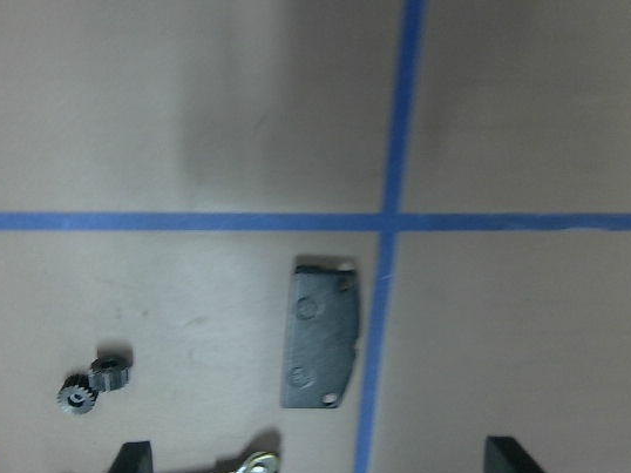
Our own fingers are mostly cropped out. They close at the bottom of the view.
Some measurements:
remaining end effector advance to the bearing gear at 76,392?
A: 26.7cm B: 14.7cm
B
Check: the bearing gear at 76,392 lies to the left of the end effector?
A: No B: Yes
B
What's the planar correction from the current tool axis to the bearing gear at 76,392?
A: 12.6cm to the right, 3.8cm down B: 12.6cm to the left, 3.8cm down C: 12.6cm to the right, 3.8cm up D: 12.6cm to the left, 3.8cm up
B
